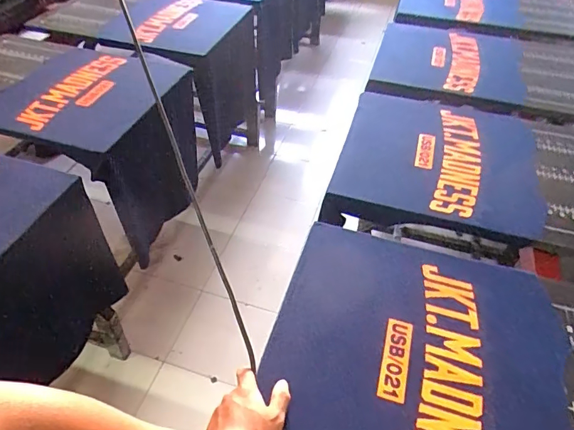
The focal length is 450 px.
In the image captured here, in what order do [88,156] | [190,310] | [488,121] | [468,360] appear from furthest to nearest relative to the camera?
[190,310] → [488,121] → [88,156] → [468,360]

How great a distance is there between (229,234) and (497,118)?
122.3 centimetres

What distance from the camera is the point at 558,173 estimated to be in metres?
0.917

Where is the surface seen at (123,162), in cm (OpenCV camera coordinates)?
(-37.0, -11.9, 100.2)

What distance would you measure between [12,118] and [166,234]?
1.036 m

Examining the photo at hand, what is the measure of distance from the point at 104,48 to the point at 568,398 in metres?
1.525

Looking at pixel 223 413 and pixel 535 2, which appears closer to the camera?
pixel 223 413

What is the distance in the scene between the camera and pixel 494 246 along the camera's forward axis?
818 mm

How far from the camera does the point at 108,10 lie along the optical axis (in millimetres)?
1629

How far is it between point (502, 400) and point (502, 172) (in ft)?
1.960

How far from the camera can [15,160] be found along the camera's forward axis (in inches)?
36.71

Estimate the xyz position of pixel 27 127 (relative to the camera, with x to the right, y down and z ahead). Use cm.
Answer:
(-60.4, -20.3, 101.7)

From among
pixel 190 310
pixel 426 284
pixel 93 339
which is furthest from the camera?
pixel 190 310

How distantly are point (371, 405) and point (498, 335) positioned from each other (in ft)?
0.723

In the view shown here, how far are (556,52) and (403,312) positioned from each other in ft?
3.517

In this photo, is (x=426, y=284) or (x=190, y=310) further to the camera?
(x=190, y=310)

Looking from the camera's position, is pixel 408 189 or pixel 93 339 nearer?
pixel 408 189

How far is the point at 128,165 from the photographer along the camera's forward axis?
1.000m

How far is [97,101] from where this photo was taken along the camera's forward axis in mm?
1101

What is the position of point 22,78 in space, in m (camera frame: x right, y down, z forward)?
(-0.750, -0.388, 1.238)

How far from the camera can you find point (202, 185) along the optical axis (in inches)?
98.58

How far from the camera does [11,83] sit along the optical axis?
3.916 ft

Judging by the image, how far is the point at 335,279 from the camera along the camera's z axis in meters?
0.681
